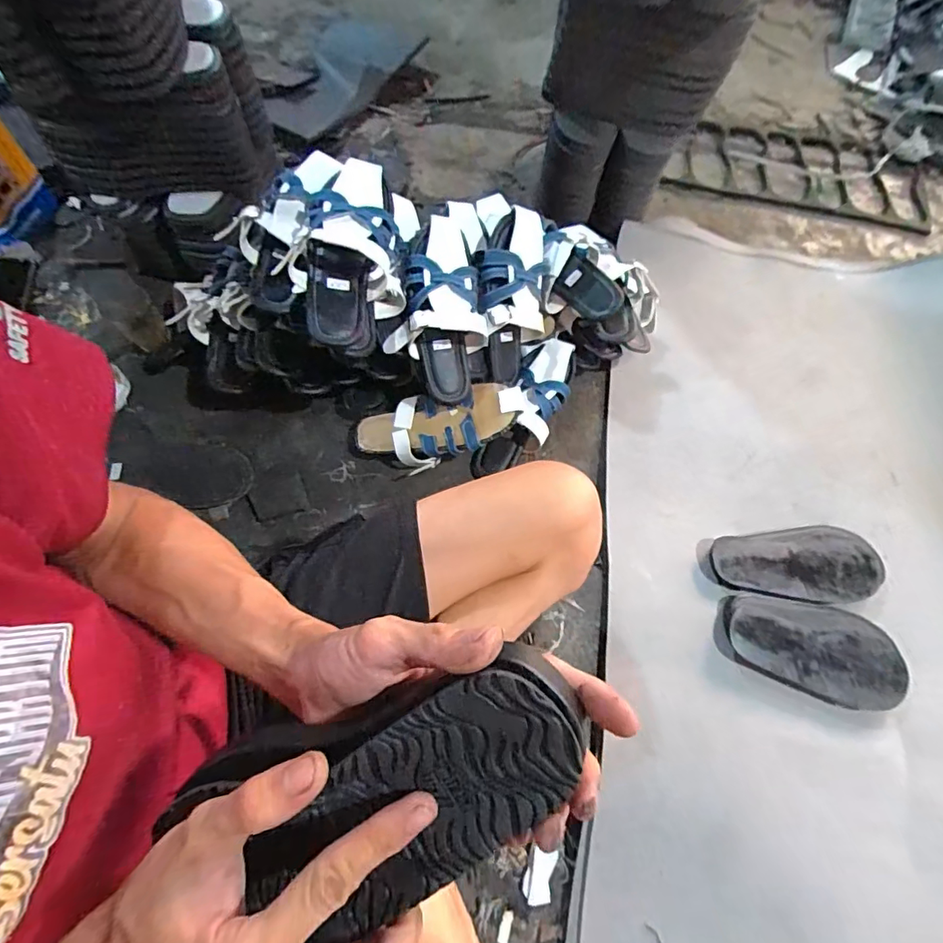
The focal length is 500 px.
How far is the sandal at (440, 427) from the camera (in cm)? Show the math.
Endpoints: (351, 443), (503, 388)
True span ≈ 22.8 cm
Span in the image = √((503 - 351)² + (443 - 388)²) = 162 px
Distance = focal length · true span / span in the image = 500 · 22.8 / 162 = 70.4 cm
